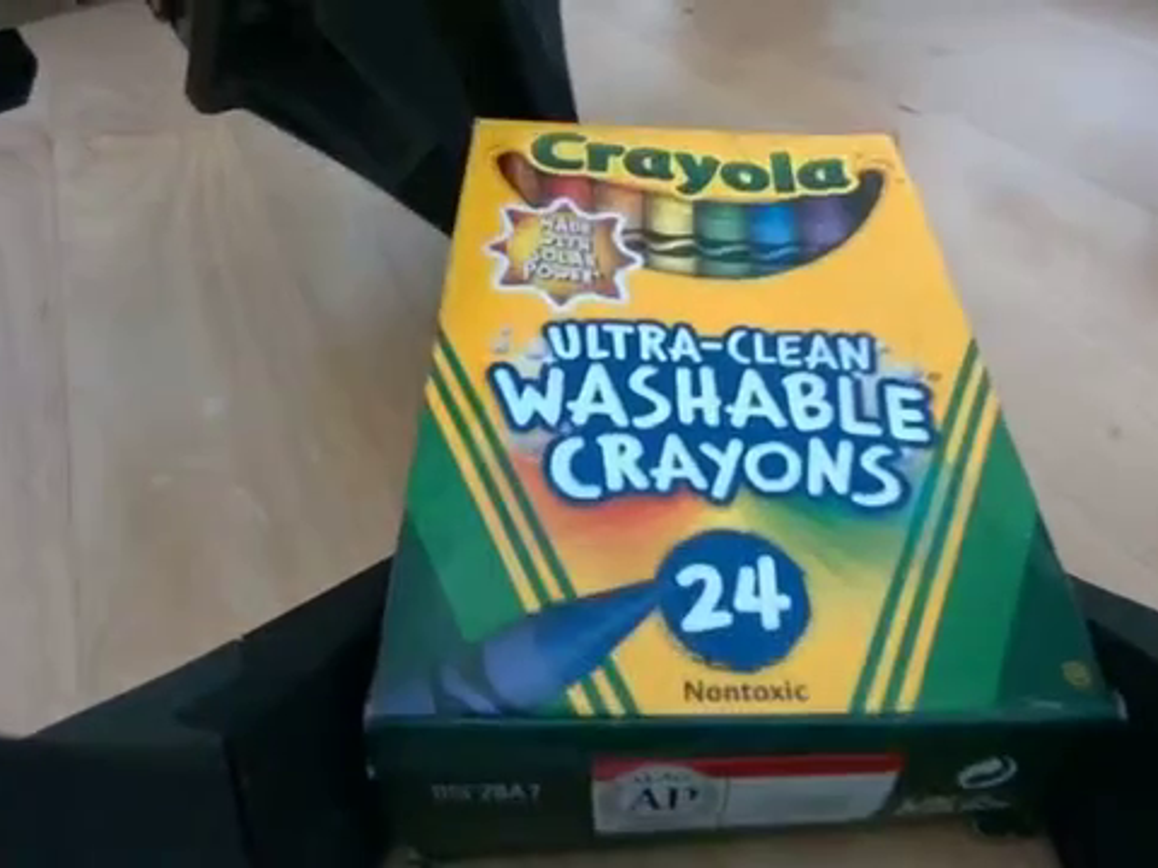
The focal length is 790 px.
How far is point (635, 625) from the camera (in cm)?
7.3
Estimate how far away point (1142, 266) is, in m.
0.168
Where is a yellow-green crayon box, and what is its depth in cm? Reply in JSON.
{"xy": [737, 630], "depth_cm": 7.4}
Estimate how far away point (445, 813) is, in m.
0.078
